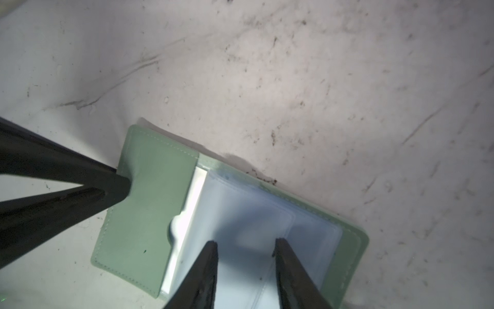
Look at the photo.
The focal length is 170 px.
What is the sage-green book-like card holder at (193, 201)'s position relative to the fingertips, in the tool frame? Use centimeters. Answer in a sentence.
Using the gripper's own axes, the move from the fingertips to the sage-green book-like card holder is 3 centimeters left, 1 centimeter up and 3 centimeters forward.
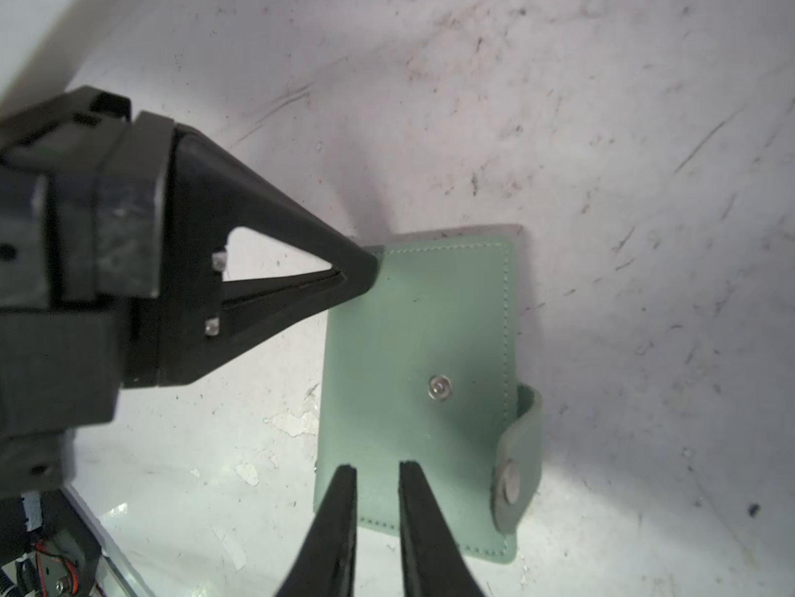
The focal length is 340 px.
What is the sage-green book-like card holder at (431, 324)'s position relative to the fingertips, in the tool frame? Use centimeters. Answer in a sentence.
Using the gripper's own axes, the move from the fingertips to the sage-green book-like card holder is 2 centimeters right, 2 centimeters up and 5 centimeters forward.
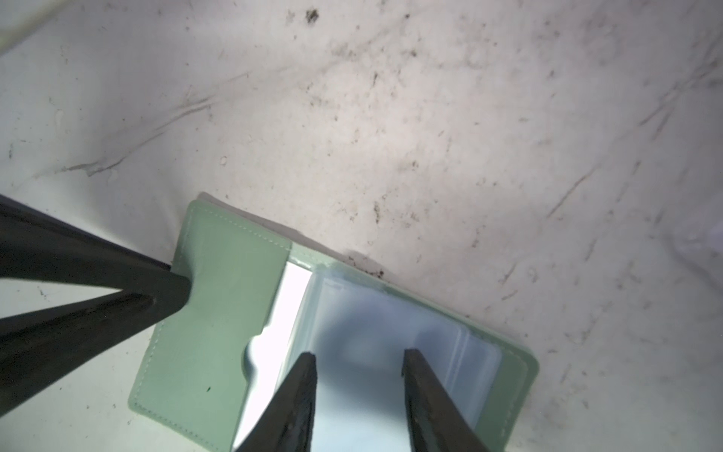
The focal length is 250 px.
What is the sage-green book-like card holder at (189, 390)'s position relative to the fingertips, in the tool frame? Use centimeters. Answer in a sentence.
Using the gripper's own axes, the move from the fingertips to the sage-green book-like card holder is 9 centimeters left, 4 centimeters down and 2 centimeters forward.
